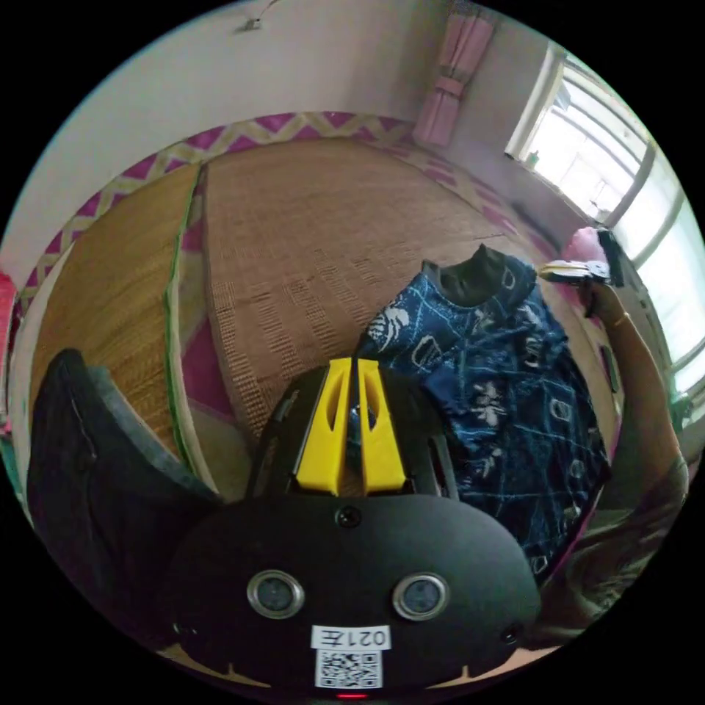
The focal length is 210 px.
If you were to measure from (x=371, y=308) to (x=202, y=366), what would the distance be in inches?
10.99

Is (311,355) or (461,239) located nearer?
(311,355)

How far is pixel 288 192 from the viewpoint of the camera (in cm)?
49.0

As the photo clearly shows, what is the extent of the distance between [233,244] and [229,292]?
0.501 ft

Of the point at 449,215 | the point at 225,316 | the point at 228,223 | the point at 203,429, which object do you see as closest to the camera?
the point at 203,429

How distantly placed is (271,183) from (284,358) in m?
0.661

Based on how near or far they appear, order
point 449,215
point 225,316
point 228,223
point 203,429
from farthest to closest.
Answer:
point 449,215 > point 228,223 > point 225,316 > point 203,429

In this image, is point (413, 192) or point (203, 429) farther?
point (413, 192)

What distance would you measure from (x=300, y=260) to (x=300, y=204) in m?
0.255

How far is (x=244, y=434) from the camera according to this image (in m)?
0.229

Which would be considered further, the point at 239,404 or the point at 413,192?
the point at 413,192

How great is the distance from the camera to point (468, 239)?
0.508 m

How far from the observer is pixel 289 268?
35.0 cm

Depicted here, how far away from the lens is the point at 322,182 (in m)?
0.543

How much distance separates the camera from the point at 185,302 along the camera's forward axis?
0.291m

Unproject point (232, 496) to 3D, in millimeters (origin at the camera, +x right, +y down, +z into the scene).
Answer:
(-157, 174, 200)

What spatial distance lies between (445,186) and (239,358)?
1.096 metres

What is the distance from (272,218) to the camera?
418mm

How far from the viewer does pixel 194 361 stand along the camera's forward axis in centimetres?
25.3

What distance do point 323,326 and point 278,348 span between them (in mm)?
75

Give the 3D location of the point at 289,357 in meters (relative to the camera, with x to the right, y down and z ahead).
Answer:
(-0.092, -0.003, 0.279)

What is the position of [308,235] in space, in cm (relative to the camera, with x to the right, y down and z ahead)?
(-10.3, -27.1, 40.0)

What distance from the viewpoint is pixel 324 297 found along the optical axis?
1.091ft
